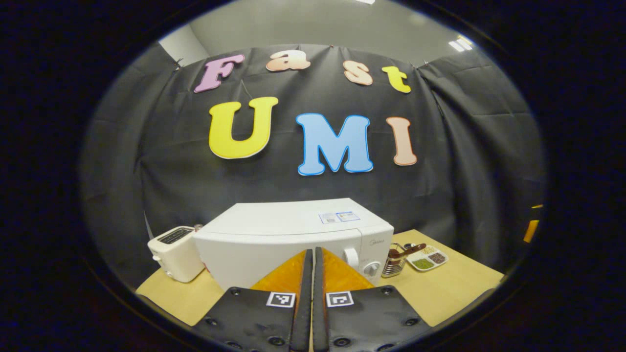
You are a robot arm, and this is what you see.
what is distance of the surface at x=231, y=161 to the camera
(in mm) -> 607 mm
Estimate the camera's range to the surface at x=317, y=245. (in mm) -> 268 mm
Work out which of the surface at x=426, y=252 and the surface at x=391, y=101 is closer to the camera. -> The surface at x=426, y=252
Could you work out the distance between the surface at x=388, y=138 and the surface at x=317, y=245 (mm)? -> 737 mm
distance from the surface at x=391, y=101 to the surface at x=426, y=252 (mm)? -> 950 mm
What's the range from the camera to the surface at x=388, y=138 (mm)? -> 750 mm
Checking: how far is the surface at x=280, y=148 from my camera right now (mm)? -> 656 mm
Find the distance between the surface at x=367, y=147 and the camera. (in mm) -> 726 mm
